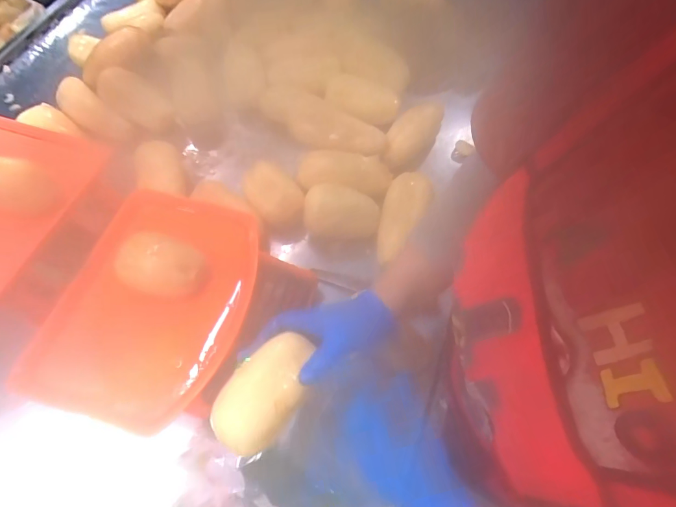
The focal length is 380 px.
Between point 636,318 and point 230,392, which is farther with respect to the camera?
point 230,392

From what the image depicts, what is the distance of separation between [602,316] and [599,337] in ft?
0.040

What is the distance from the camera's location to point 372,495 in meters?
0.457

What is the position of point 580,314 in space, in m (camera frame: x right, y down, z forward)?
(0.142, 0.035, 0.222)

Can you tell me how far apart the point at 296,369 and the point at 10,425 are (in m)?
0.408

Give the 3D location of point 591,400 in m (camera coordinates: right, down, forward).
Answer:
(0.141, 0.082, 0.212)

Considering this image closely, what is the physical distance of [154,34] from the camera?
73.5 cm

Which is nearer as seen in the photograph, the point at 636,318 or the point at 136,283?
the point at 636,318

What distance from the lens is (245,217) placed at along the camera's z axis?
0.528m

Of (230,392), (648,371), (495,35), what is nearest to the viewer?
(648,371)

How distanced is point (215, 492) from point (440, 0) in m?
1.152

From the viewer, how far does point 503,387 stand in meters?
0.269

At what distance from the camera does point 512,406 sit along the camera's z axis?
261 millimetres

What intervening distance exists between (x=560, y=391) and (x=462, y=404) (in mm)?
225

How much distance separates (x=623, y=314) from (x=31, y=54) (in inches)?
41.68

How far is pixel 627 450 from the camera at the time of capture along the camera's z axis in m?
0.195

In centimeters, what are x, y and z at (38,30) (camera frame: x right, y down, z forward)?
(-62.2, -46.3, 79.0)

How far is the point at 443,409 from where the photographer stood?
18.77 inches

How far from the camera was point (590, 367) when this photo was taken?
215 millimetres

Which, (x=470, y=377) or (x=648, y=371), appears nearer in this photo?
(x=648, y=371)

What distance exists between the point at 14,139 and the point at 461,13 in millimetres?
1086

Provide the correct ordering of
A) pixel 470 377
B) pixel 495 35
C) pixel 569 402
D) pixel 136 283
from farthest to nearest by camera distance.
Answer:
pixel 495 35
pixel 136 283
pixel 470 377
pixel 569 402

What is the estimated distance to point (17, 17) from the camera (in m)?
1.213
